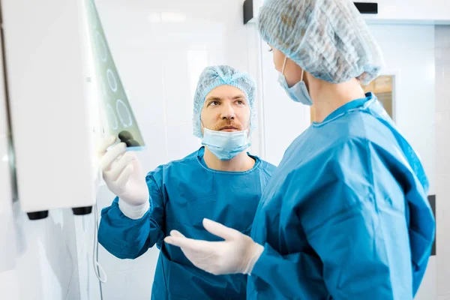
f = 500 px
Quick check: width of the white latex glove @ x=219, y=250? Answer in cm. It's about 9.8 cm across.
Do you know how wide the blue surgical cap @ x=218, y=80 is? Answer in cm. The blue surgical cap @ x=218, y=80: about 21.4 cm.
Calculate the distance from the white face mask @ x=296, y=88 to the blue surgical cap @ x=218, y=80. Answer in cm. Around 34.7 cm.
